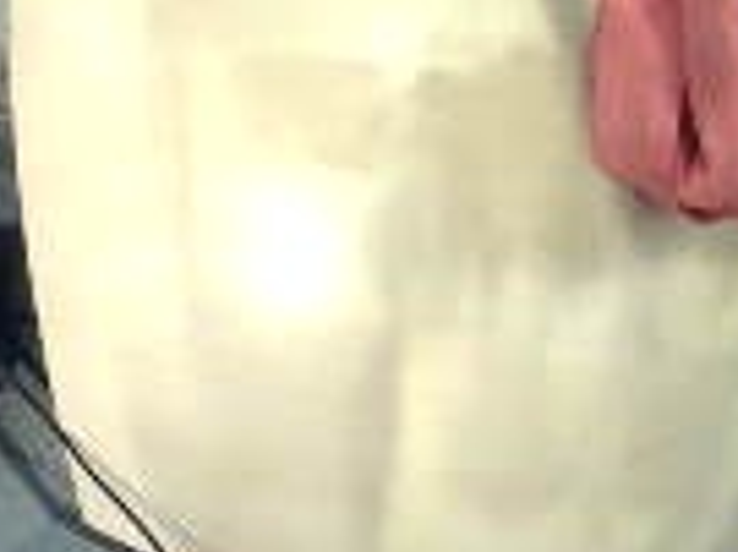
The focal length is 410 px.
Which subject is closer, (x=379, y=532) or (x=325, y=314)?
(x=325, y=314)

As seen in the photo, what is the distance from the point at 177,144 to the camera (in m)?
0.190

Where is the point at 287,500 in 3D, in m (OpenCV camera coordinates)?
(-0.043, 0.141, 0.235)

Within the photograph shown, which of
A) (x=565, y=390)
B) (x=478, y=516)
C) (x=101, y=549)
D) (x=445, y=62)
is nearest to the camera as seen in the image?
(x=445, y=62)

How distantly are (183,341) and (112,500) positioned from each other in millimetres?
176

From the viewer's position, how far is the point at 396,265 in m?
0.192

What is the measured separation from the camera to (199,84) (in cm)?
18.1

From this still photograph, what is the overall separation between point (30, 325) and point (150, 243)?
4.822 ft

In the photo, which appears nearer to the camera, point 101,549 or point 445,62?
point 445,62

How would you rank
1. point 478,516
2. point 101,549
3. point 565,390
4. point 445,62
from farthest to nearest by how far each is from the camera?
point 101,549
point 478,516
point 565,390
point 445,62

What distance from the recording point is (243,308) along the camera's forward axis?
0.682 feet

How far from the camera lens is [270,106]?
181 millimetres

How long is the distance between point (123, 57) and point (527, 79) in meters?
0.203

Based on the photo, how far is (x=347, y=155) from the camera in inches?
7.18

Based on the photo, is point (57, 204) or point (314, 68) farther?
point (57, 204)

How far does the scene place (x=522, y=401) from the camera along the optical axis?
0.200 meters

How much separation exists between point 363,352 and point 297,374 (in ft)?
0.124

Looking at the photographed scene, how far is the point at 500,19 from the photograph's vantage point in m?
0.160

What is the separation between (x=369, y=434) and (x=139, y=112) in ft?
0.708

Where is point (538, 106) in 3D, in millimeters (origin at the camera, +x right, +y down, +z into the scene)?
(74, -68, 168)

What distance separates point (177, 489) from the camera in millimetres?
250

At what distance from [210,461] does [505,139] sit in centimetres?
24.6

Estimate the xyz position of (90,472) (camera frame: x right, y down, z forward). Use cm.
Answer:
(-21.5, 16.8, 25.9)
